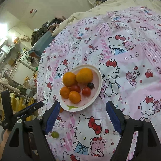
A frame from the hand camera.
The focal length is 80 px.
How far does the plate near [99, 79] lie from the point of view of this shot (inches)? About 10 inches.
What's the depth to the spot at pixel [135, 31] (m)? About 0.21 metres.
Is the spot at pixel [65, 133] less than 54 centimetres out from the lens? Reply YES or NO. YES.
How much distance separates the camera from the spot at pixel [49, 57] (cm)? About 54 centimetres.
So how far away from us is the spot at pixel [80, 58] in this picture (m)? About 0.36 metres.
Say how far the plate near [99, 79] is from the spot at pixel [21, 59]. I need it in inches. About 112 inches.
